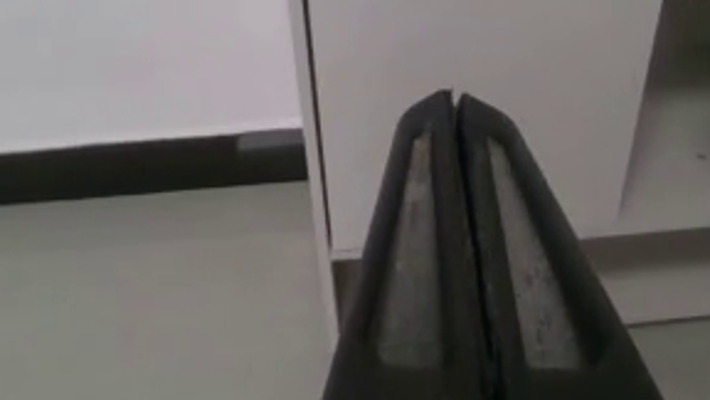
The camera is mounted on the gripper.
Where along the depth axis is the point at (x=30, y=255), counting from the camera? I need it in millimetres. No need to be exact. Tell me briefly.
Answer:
About 843 mm from the camera.
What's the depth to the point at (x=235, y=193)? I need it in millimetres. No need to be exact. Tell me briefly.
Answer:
Close to 891 mm.
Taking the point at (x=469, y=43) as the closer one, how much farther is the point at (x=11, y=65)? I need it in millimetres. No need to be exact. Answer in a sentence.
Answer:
The point at (x=11, y=65) is 262 mm farther back.
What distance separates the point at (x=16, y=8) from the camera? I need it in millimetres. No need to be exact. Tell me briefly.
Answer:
About 759 mm.
